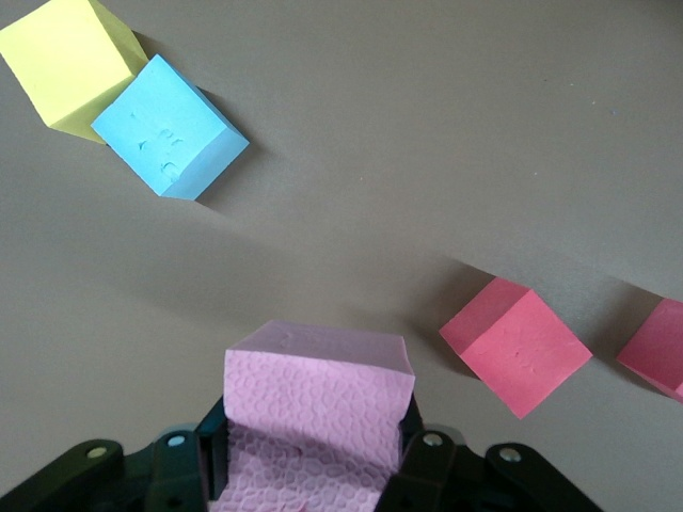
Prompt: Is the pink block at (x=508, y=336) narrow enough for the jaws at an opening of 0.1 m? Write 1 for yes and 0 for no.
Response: 1

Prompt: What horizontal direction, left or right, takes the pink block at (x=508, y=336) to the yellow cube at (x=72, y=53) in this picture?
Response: Left

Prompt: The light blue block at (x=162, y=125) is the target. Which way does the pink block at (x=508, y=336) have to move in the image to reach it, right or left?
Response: Left

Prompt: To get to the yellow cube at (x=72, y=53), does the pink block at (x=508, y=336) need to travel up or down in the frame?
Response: Up

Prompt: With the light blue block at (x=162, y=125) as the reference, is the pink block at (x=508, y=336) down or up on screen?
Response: Down

